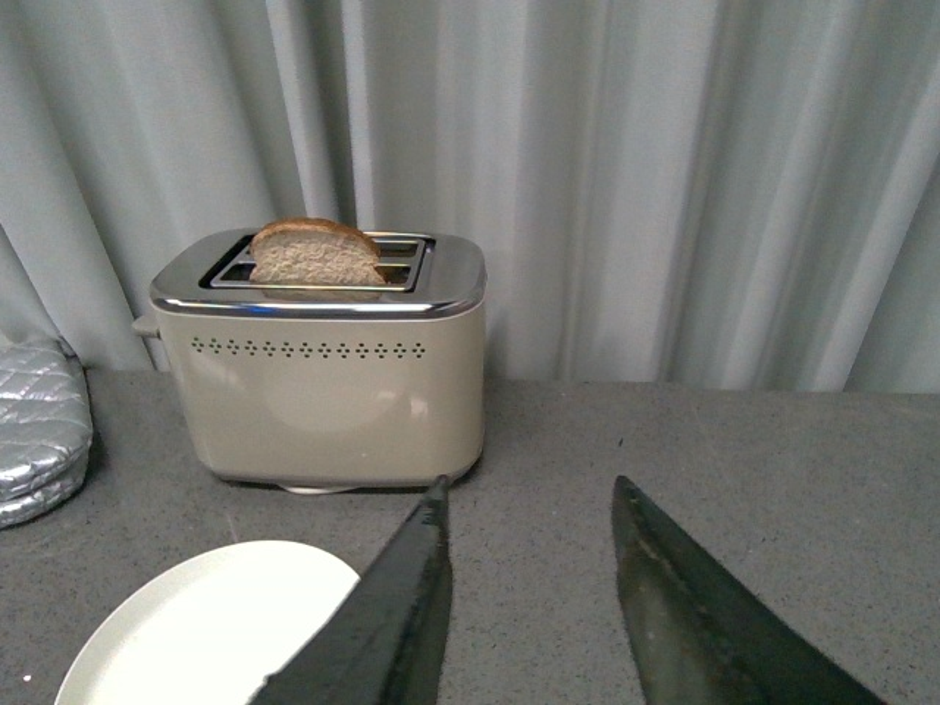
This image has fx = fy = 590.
With respect to the gripper, is the toaster located on the left or on the right?
Answer:
Left.
Should the jaws be shifted right to match up with the bread? Reply YES or NO.
Answer:
NO.
how far in front of the tool tip is the toaster, along the approach
A rough figure will do. Say it as you would aloud.
Answer:
Twenty-nine centimetres.
The bread — how far ahead of the fingertips along the approach axis? A rough figure will do. Say it as you would aloud.
Answer:
Thirty-two centimetres.
